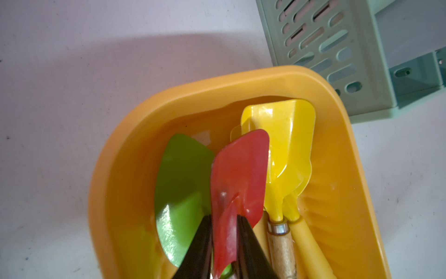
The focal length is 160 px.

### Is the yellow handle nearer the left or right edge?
Right.

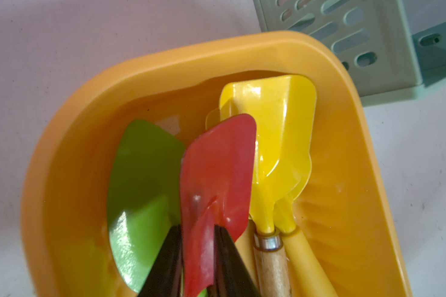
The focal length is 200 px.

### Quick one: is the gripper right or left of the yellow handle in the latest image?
Left.

